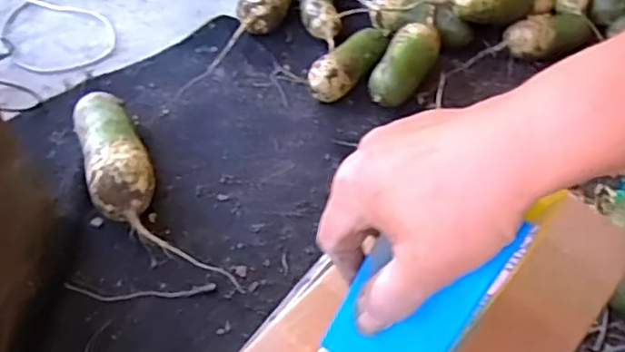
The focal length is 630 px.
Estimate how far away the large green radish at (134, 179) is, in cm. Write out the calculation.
Endpoints: (112, 93), (240, 292)
True span ≈ 29.4 cm
Apparent span = √((240 − 112)² + (292 − 93)²) = 237 px
Distance from the camera = focal length × true span / apparent span = 630 × 29.4 / 237 = 78.2 cm
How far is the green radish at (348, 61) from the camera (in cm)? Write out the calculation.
Endpoints: (310, 89), (389, 33)
True span ≈ 14.6 cm
Apparent span = √((389 − 310)² + (89 − 33)²) = 97 px
Distance from the camera = focal length × true span / apparent span = 630 × 14.6 / 97 = 94.8 cm
